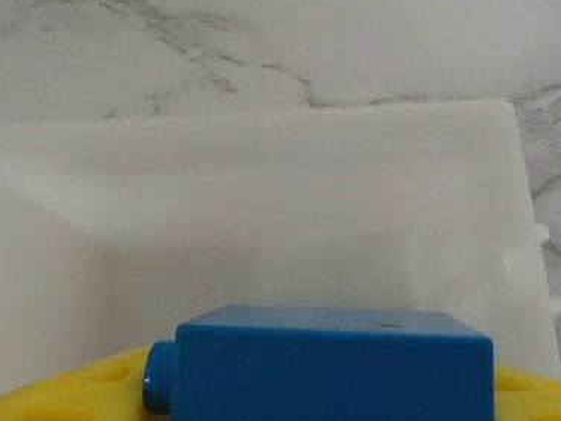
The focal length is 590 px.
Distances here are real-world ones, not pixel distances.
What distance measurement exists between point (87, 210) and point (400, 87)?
0.388ft

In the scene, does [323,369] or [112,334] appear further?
[112,334]

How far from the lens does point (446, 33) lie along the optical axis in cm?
21.1

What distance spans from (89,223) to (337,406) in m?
0.106

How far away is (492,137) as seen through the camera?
0.386 ft

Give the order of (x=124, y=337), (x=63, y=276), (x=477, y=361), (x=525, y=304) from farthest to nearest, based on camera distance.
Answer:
1. (x=124, y=337)
2. (x=63, y=276)
3. (x=525, y=304)
4. (x=477, y=361)

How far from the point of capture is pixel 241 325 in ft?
0.245

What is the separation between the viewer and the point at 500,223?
11.4cm

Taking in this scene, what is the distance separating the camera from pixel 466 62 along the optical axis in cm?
20.7

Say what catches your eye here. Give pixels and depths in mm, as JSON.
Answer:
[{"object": "blue lego", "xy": [325, 406], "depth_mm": 72}]

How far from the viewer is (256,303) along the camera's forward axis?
187 mm

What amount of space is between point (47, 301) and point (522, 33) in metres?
0.181

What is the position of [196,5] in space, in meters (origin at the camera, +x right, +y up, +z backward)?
(-0.032, 0.078, -0.221)

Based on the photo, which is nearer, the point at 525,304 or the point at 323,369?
the point at 323,369

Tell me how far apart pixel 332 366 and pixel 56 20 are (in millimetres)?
198

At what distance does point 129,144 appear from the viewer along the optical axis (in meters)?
0.123

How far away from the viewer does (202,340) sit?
2.93 inches

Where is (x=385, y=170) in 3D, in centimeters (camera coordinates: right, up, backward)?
(2.2, 0.9, -12.2)
